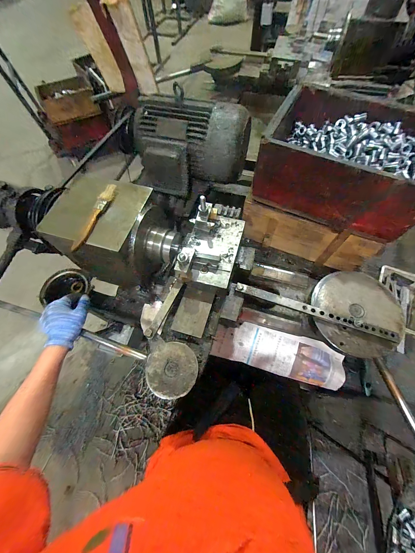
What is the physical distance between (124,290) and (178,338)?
32.1cm

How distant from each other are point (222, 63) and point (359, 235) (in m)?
1.059

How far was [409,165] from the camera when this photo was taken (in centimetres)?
47.9

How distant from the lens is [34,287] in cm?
72.8

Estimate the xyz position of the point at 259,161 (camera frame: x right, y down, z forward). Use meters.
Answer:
(0.120, -0.261, 0.513)

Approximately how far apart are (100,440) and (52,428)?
0.802 feet

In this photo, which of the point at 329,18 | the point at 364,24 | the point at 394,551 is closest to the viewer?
the point at 394,551

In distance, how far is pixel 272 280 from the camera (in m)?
0.545

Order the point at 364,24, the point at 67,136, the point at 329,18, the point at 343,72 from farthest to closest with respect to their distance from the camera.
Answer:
the point at 329,18 → the point at 67,136 → the point at 343,72 → the point at 364,24

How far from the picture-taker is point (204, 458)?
1.300 feet

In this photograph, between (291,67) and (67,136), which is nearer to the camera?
(291,67)

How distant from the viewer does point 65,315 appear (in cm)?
44.8

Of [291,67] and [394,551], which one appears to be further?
[291,67]

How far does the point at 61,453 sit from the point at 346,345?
1.377 m

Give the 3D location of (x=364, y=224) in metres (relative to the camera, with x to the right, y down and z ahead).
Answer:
(0.347, -0.113, 0.485)

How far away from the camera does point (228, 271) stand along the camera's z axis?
462 millimetres

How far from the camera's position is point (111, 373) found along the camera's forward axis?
123.9cm

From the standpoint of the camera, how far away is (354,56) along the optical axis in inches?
33.71

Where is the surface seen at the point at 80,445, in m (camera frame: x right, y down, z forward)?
(-0.627, 0.843, 1.084)

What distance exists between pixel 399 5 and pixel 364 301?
1.023m

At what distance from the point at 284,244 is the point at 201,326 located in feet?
1.265

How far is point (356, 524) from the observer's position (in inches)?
34.84

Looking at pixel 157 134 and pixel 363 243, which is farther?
pixel 157 134
